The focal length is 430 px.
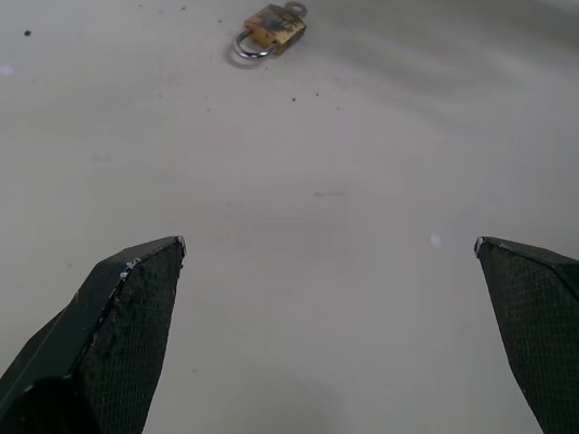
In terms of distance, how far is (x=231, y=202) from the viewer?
0.522ft

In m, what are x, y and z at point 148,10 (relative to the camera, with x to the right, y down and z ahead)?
(-0.069, -0.101, 0.208)

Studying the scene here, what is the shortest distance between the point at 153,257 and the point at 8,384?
0.032 metres

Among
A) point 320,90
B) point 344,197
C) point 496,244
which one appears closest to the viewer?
point 496,244

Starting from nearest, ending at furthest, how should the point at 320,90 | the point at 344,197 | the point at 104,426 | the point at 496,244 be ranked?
the point at 104,426, the point at 496,244, the point at 344,197, the point at 320,90

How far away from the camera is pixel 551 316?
7.3 cm

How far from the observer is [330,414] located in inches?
4.54

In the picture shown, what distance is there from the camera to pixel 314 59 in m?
0.214

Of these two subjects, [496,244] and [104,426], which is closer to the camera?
[104,426]

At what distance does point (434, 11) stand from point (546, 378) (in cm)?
24.4

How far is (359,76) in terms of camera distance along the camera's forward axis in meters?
0.215

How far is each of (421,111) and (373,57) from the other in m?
0.041

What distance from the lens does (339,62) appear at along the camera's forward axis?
0.713 feet

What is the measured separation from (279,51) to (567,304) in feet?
0.588

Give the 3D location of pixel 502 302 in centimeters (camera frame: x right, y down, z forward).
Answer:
(4.6, 1.8, 9.1)

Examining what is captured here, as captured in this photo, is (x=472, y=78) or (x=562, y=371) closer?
(x=562, y=371)

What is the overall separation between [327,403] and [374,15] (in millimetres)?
212

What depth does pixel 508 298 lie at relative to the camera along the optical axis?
0.088m

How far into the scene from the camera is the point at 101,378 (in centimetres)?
6.2

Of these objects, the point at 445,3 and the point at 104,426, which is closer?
the point at 104,426

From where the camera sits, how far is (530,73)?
246 mm

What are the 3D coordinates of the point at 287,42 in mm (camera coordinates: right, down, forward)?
(-1, -86, 211)
